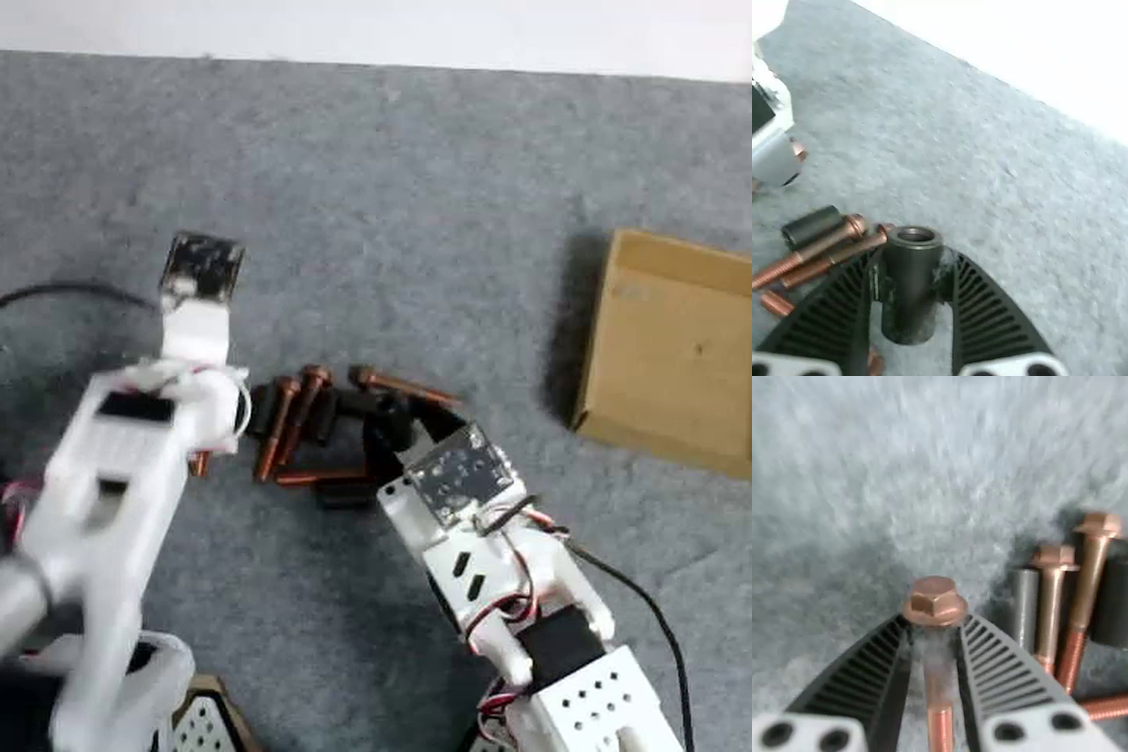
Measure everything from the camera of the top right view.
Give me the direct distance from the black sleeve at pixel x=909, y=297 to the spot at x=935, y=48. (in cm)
~41.1 cm

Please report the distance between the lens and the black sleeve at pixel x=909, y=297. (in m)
Roughly 0.115 m from the viewpoint.

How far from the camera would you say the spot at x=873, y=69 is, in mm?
384 mm from the camera.

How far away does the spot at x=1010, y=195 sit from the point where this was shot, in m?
0.293 m, roughly.

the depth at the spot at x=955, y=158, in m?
It's about 0.310 m away.

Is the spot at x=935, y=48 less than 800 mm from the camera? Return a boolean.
true

